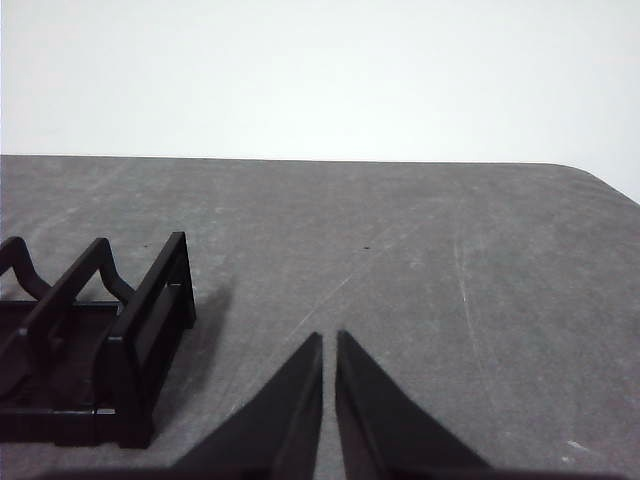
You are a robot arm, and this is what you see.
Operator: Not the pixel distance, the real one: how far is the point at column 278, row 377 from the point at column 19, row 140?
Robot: 791 millimetres
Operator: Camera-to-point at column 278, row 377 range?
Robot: 94 millimetres
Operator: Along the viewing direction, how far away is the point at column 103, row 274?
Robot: 315 millimetres
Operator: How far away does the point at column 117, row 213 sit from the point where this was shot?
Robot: 527 millimetres
